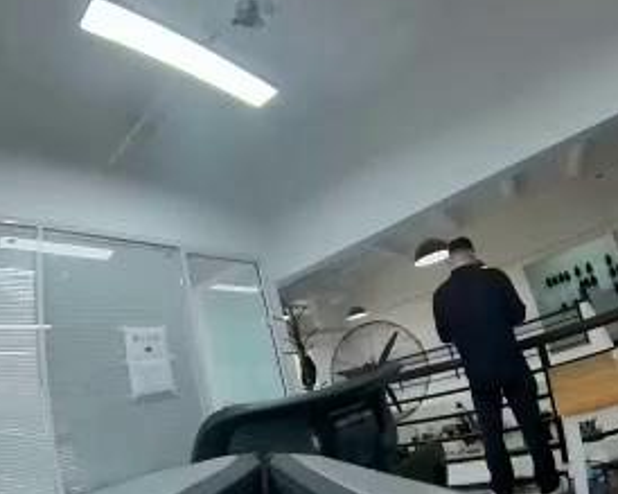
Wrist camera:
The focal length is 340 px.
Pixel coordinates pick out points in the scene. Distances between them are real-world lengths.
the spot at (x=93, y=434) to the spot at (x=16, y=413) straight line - 0.44 metres.
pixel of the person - (x=481, y=357)
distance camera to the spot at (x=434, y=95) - 2.63 metres.
